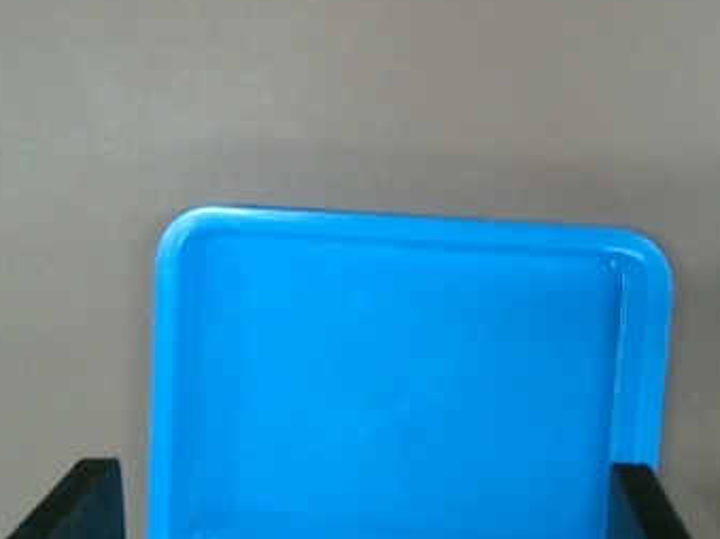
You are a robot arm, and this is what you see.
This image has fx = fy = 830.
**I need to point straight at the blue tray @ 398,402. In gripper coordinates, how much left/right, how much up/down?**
left 0.3 cm, down 11.3 cm

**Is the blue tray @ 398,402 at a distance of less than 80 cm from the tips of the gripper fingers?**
yes

